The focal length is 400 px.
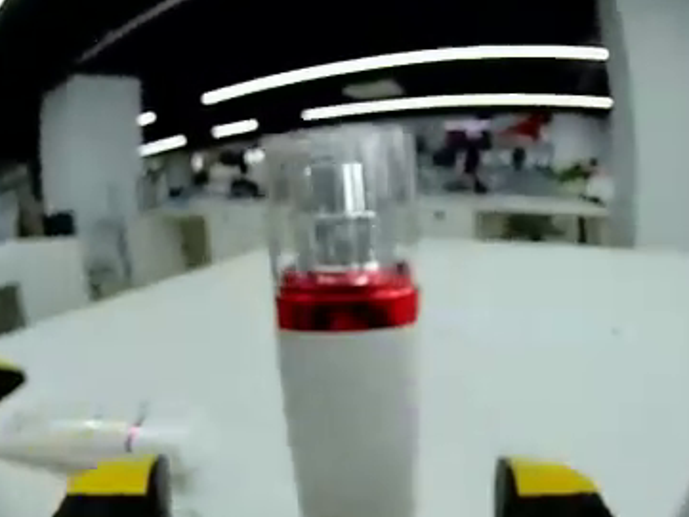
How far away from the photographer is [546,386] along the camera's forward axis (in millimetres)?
272

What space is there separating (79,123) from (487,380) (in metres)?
4.45

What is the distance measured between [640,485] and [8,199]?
5157 mm

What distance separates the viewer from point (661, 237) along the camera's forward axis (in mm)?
1962

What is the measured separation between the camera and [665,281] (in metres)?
0.51

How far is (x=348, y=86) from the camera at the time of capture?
431.8 cm

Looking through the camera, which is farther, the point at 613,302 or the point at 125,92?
the point at 125,92

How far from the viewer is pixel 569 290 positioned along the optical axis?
0.51 meters

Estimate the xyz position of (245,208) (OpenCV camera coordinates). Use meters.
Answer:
(-0.704, -0.359, 2.827)

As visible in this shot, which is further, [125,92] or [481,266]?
[125,92]

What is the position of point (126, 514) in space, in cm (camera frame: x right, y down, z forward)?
(-4.7, 5.5, 6.6)

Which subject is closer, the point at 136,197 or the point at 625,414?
the point at 625,414

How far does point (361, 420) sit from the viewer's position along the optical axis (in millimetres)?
102

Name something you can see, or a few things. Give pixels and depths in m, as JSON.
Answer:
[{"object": "tall white bottle", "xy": [346, 401], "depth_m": 0.101}, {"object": "slim white tube", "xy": [73, 443], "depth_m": 0.186}, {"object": "bench", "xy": [590, 363], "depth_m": 0.295}]

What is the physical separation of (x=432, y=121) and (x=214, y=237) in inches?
105.91

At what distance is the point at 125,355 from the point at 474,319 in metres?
0.38

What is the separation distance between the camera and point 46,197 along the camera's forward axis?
11.572 feet

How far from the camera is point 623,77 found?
209.5 centimetres
